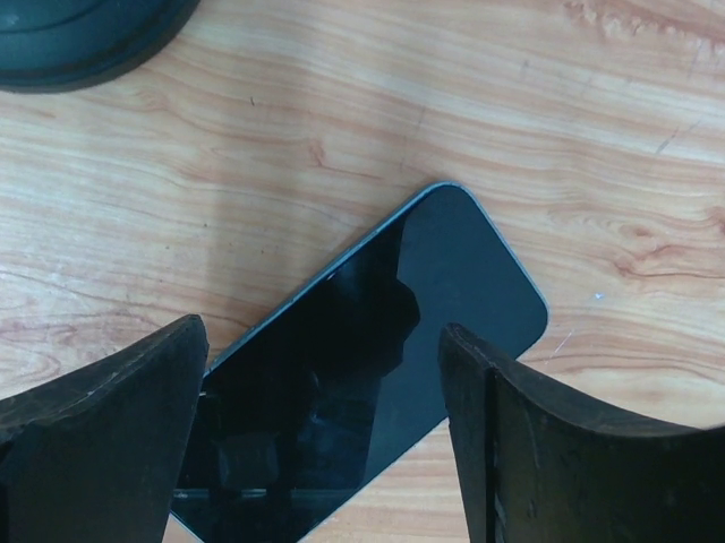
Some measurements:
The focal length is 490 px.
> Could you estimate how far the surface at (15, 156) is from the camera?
About 0.140 metres
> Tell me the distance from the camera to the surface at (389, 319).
About 0.166 metres
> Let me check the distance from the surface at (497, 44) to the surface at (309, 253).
About 0.094 metres
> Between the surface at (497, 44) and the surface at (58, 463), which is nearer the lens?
The surface at (58, 463)
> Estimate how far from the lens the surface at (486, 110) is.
About 0.166 metres
